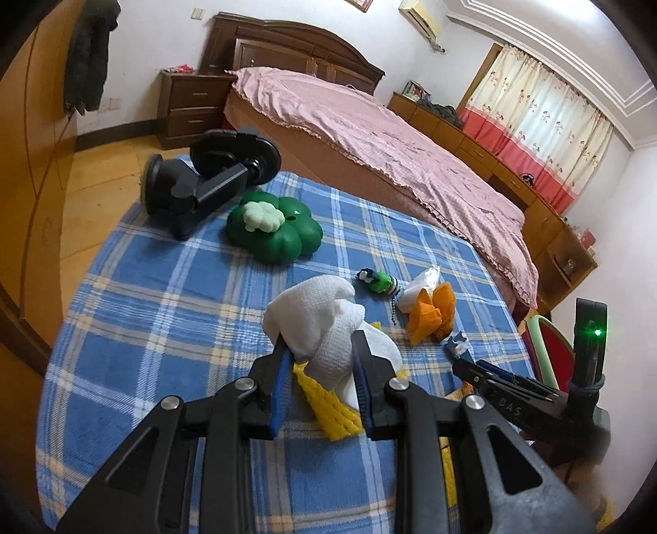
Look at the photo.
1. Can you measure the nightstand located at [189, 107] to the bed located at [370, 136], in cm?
Around 111.2 cm.
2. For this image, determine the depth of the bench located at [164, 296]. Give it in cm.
Around 16.5 cm.
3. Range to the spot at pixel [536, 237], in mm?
Around 2069 mm.
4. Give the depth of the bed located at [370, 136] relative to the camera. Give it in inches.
Around 39.6 in.
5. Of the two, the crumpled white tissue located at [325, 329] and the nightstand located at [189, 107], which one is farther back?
The nightstand.
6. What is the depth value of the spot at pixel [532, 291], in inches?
Around 26.0 in.
